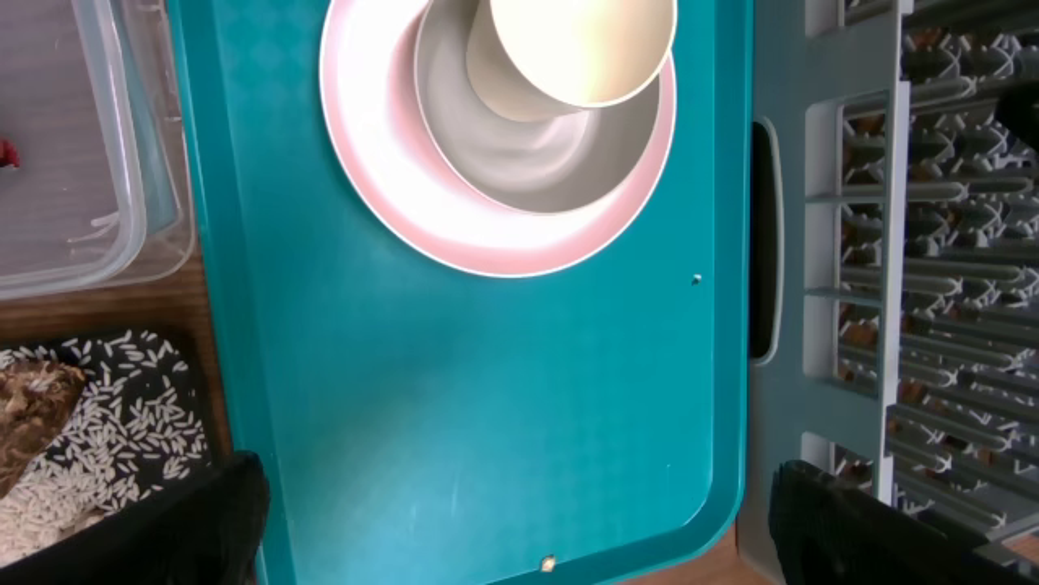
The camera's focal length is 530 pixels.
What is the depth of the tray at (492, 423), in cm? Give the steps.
Real size: about 30.0 cm
Opposite edges: (211, 292), (745, 292)
Size in the image = 745 - 211 = 534 px
Depth = focal length * real size / size in the image = 530 * 30.0 / 534 = 29.8 cm
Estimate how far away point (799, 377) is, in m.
0.315
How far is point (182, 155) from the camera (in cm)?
23.0
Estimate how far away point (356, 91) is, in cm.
24.8
